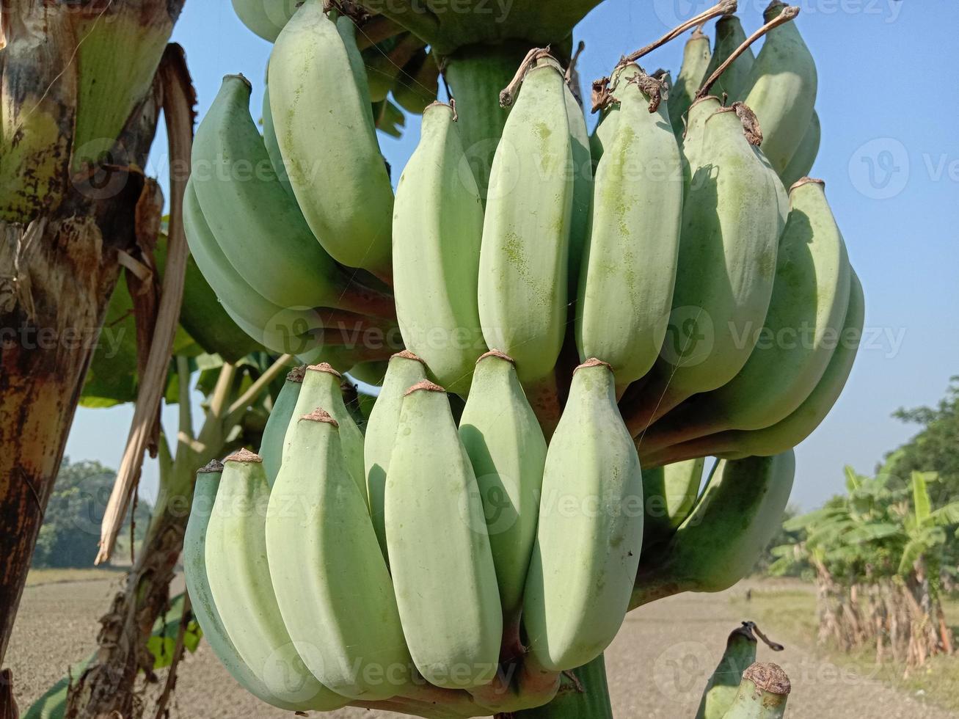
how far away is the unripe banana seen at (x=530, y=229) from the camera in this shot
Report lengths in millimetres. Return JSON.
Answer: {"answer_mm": 444}
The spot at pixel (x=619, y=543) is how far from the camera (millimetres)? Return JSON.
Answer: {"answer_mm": 421}
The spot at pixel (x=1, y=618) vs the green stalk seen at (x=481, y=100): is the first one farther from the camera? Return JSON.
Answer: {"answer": true}
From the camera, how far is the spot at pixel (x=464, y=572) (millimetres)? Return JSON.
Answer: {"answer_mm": 414}
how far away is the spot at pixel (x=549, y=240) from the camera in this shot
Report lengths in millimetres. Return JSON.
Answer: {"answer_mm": 442}
